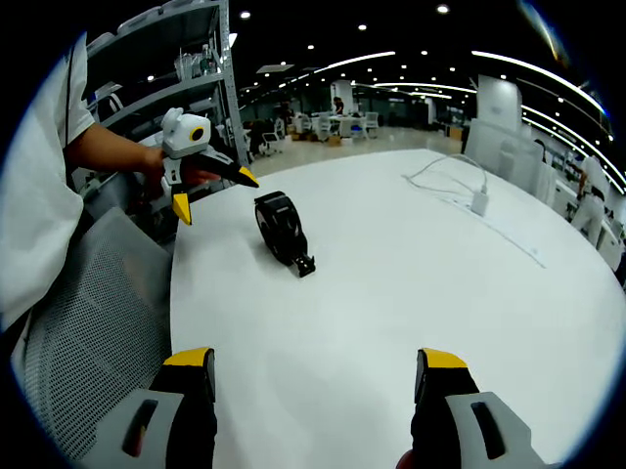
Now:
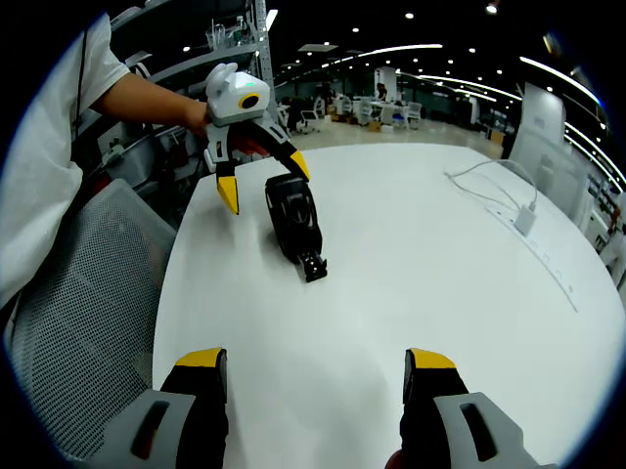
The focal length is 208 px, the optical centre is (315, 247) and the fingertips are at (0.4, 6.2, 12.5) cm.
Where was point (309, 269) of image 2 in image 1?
[301, 266]
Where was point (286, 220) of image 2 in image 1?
[278, 228]
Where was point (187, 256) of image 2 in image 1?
[188, 270]
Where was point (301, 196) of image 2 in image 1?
[288, 209]
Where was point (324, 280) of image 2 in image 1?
[314, 275]
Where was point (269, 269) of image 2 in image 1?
[265, 271]
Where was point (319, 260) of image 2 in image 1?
[307, 258]
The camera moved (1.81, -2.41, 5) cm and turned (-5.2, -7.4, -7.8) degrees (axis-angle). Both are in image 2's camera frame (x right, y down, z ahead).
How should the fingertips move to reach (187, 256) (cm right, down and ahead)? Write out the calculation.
Same point in image 1: (188, 270)
Lens distortion: large, but it mostly cancels out here
Without the rotation = (188, 270) rotated by (5.2, 7.4, 7.8) degrees = (222, 236)
Disparity in x = 222 - 187 = 35 px
Pixels from centre = 222 - 315 = -93 px
Depth = (focal length * move right - pixels from centre * move ahead) / disparity = (208 * 1.81 - (-93) * 5) / 35 = (376.48 - (-465)) / 35 = 841.48 / 35 = 24.0 cm
Right of the camera: about -17.2 cm
Down from the camera: about 1.2 cm
From the fingertips = (right, down, depth) - fingertips = (-17.2, 1.2, 24.0) - (0.4, 6.2, 12.5) = (-17.6, -5.0, 11.5) cm
If I closed now, would that point be between the fingertips? no
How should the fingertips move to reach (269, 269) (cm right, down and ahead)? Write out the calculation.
Same point in image 1: (265, 271)
Lens distortion: small
Without the rotation = (265, 271) rotated by (5.2, 7.4, 7.8) degrees = (291, 247)
Disparity in x = 291 - 269 = 22 px
Pixels from centre = 291 - 315 = -24 px
Depth = (focal length * move right - pixels from centre * move ahead) / disparity = (208 * 1.81 - (-24) * 5) / 22 = (376.48 - (-120)) / 22 = 496.48 / 22 = 22.6 cm
Right of the camera = (x - centre x) * depth / focal length = (269 - 315) * 22.6 / 208 = -5.0 cm
Down from the camera = (y - centre y) * depth / focal length = (269 - 247) * 22.6 / 208 = 2.4 cm
From the fingertips = (right, down, depth) - fingertips = (-5.0, 2.4, 22.6) - (0.4, 6.2, 12.5) = (-5.4, -3.8, 10.1) cm
If I closed now, would that point be between the fingertips? no
